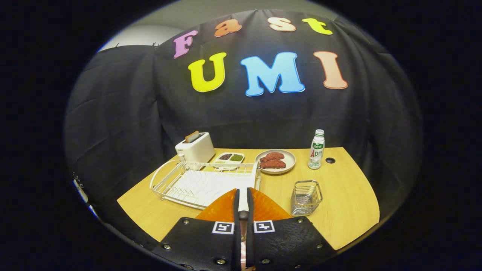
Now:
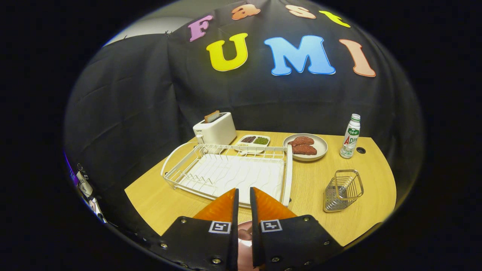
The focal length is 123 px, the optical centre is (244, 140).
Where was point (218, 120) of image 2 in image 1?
[198, 140]
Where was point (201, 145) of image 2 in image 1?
[183, 162]
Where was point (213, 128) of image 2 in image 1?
[193, 148]
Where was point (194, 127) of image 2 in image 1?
[176, 147]
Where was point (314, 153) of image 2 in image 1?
[283, 166]
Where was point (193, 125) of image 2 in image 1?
[175, 144]
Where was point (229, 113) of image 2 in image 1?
[207, 133]
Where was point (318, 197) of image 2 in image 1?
[286, 204]
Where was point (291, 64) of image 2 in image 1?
[263, 84]
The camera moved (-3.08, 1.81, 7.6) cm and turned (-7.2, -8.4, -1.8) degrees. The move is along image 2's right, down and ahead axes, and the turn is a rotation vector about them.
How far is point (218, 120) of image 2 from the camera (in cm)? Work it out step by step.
Same point in image 1: (198, 140)
Lens distortion: small
With the camera's turn undone = (198, 140) rotated by (7.2, 8.4, 1.8) degrees = (218, 124)
Disparity in y = 124 − 120 = 4 px, too small to triangulate
Depth ≈ 56.6 cm
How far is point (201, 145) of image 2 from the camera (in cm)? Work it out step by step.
Same point in image 1: (183, 162)
Lens distortion: too large to triangulate
Depth ≈ 54.2 cm
